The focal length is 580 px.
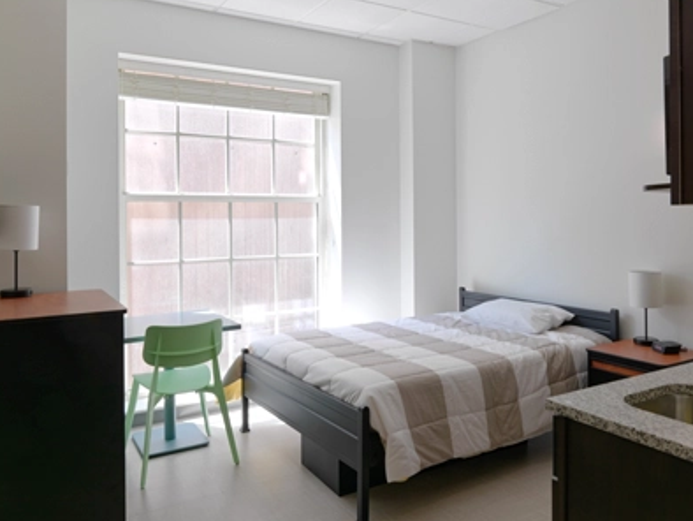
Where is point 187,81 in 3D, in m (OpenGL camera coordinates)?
(-1.14, 1.28, -4.06)

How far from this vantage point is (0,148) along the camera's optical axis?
9.14ft

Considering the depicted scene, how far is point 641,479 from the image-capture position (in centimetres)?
141

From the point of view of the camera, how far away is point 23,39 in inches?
110

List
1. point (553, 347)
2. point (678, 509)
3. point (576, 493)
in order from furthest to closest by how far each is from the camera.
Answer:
1. point (553, 347)
2. point (576, 493)
3. point (678, 509)

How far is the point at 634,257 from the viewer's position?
3755 mm

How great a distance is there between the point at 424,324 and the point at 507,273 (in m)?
0.88

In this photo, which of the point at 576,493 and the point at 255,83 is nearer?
the point at 576,493

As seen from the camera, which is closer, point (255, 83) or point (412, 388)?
point (412, 388)

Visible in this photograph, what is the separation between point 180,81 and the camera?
13.2 ft

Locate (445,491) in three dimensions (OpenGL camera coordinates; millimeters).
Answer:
(510, -1175, -3072)

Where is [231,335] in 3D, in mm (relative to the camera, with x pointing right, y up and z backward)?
(-881, -560, -4496)

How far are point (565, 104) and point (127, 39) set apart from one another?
10.0 feet

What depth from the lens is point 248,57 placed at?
4187 mm

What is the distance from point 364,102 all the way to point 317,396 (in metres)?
2.68

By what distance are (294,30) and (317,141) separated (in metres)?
0.89

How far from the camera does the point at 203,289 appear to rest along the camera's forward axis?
430 cm

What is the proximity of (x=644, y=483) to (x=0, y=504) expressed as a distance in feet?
6.96

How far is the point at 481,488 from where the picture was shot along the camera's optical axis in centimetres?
310

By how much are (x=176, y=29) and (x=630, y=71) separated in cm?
304

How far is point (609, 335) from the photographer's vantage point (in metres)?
3.85

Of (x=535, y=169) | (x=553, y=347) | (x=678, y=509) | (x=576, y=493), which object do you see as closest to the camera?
(x=678, y=509)
